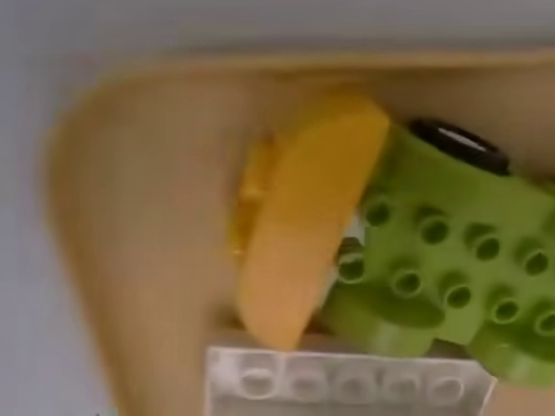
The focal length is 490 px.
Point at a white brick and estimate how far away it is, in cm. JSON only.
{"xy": [345, 386], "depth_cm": 16.3}
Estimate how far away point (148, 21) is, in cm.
11.6
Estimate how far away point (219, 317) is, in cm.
15.9
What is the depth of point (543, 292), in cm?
13.9
